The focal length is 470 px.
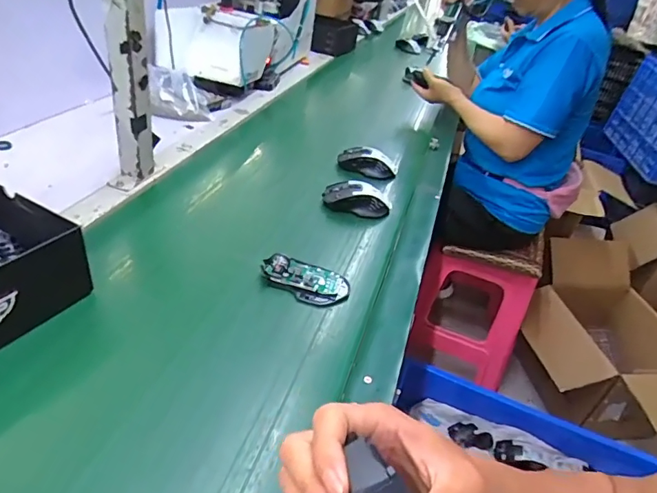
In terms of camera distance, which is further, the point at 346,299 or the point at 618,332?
the point at 618,332

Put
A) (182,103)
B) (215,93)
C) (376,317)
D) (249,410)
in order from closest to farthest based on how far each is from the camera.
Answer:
1. (249,410)
2. (376,317)
3. (182,103)
4. (215,93)

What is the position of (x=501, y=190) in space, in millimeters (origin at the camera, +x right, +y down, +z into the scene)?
(419, -136, 1131)

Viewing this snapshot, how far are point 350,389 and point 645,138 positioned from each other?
7.241ft

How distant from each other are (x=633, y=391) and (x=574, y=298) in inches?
14.21

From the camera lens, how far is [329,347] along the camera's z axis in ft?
1.735

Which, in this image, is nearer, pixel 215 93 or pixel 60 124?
pixel 60 124

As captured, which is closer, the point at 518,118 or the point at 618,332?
the point at 518,118

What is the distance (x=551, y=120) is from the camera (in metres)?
1.006

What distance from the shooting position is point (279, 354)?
0.513 metres

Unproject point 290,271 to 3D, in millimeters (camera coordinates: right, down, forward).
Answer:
(-49, 33, 613)

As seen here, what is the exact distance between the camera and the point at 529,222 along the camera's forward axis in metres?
1.164

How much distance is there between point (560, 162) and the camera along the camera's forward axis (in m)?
1.070

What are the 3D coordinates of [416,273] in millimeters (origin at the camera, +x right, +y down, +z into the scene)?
(126, 39, 670)

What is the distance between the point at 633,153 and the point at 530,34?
1.418 meters

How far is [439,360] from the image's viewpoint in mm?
1425

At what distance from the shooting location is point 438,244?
48.44 inches

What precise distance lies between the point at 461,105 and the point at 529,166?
224 millimetres

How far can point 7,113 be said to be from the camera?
85.6 cm

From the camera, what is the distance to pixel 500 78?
1.085 m

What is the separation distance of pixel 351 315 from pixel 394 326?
0.181 ft

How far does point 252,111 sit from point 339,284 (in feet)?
2.032

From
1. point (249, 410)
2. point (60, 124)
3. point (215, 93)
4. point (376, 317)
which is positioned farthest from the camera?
point (215, 93)
